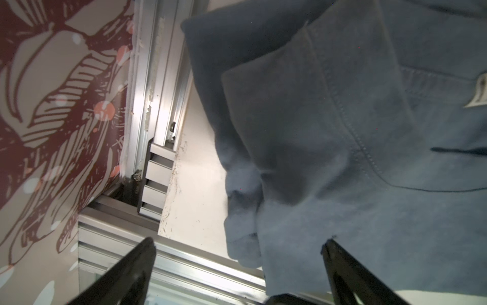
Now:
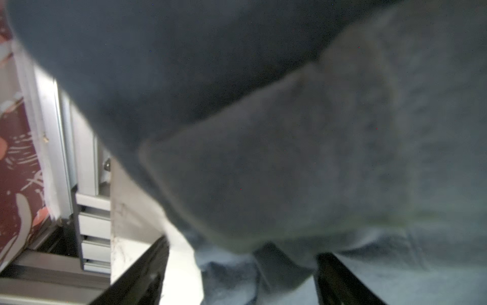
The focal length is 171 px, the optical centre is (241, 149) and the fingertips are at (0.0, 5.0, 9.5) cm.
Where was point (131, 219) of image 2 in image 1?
[188, 155]
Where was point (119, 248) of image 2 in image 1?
[175, 180]
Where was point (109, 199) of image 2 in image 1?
[170, 150]
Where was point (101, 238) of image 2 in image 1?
[157, 184]
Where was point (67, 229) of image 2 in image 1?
[127, 188]
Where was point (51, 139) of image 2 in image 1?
[135, 113]
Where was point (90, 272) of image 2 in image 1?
[143, 217]
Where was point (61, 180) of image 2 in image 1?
[133, 145]
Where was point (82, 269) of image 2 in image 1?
[138, 212]
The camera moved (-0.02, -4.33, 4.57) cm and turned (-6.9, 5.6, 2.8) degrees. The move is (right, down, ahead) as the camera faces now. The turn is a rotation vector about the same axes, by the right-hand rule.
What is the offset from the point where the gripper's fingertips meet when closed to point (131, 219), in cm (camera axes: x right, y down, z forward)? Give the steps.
In image 1: (188, 155)
Lens distortion: small
Corrected for the turn = (188, 155) rotated by (6.9, -5.6, -2.8) degrees = (169, 137)
Shift in y = 137 − 219 = -82 px
Pixels from centre = 137 − 149 = -12 px
Depth = (focal length × move down − pixels from centre × move ahead) / shift = (171 × (-4.33) − (-12) × 4.57) / (-82) = (-740.43 − (-54.84)) / (-82) = -685.59 / (-82) = 8.4 cm
Right of the camera ≈ -5.4 cm
Down from the camera ≈ 3.2 cm
Offset = (right, down, depth) − fingertips = (-5.4, 3.2, 8.4) − (0.0, 5.0, 9.5) = (-5.4, -1.8, -1.1) cm
Between the fingers? no
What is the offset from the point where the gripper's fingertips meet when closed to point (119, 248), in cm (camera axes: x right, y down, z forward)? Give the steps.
In image 1: (175, 180)
Lens distortion: small
Corrected for the turn = (175, 180) rotated by (6.9, -5.6, -2.8) degrees = (157, 164)
Shift in y = 164 − 248 = -84 px
Pixels from centre = 164 − 149 = 15 px
Depth = (focal length × move down − pixels from centre × move ahead) / shift = (171 × (-4.33) − 15 × 4.57) / (-84) = (-740.43 − 68.55) / (-84) = -808.98 / (-84) = 9.6 cm
Right of the camera ≈ -6.9 cm
Down from the camera ≈ 5.2 cm
Offset = (right, down, depth) − fingertips = (-6.9, 5.2, 9.6) − (0.0, 5.0, 9.5) = (-6.9, 0.2, 0.1) cm
Between the fingers? no
